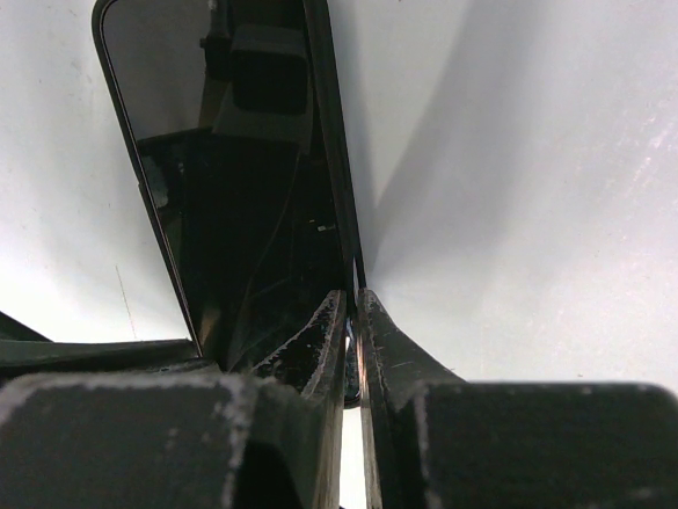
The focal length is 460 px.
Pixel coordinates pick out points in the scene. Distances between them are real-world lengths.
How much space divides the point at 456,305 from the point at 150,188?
0.369 ft

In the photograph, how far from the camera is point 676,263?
11.9cm

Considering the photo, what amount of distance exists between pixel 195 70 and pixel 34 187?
0.12 m

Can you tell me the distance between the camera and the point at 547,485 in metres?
0.03

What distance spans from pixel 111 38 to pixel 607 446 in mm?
159

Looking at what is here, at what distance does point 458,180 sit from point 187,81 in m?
0.09

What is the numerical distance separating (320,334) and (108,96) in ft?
0.43

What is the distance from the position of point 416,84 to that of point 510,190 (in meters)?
0.04

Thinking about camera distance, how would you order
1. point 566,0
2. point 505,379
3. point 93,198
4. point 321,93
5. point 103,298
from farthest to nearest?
point 103,298
point 93,198
point 505,379
point 321,93
point 566,0

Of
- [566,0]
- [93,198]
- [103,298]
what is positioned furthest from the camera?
[103,298]

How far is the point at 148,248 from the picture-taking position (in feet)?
0.63

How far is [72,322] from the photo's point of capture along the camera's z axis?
23.3 cm

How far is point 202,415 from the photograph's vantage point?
3.1 cm

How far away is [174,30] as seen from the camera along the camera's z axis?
5.10 inches

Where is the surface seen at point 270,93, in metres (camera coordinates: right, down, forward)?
(-0.020, -0.047, 0.130)

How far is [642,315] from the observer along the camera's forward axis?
0.419 feet

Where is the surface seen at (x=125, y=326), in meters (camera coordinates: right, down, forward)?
(-0.103, 0.034, 0.217)

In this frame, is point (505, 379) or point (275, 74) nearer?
point (275, 74)

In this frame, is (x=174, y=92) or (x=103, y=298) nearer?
(x=174, y=92)

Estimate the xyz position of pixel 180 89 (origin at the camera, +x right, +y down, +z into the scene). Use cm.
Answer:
(-4.9, -5.1, 13.8)

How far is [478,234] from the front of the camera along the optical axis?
13.7cm

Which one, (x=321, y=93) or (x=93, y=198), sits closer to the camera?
(x=321, y=93)

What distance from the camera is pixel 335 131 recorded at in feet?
0.43
